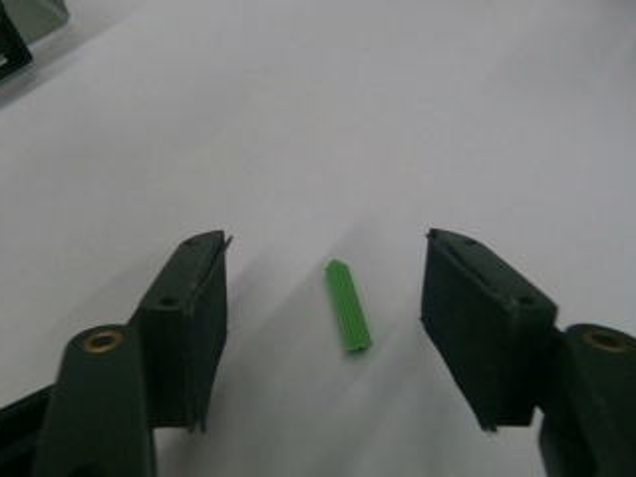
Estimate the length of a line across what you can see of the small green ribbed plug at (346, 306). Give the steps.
Real size ~ 2.6 cm
Edges: (334, 260), (359, 350)
Size in pixels = sqrt((359 - 334)**2 + (350 - 260)**2) = 93 px
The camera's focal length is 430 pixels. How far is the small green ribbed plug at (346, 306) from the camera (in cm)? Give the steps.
Distance = focal length * real size / size in pixels = 430 * 2.6 / 93 = 12.0 cm
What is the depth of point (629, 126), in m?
0.166
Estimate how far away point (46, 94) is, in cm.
14.6
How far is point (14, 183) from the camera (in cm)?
12.9
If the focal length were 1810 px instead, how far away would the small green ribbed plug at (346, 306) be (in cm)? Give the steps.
Distance = focal length * real size / size in pixels = 1810 * 2.6 / 93 = 50.6 cm
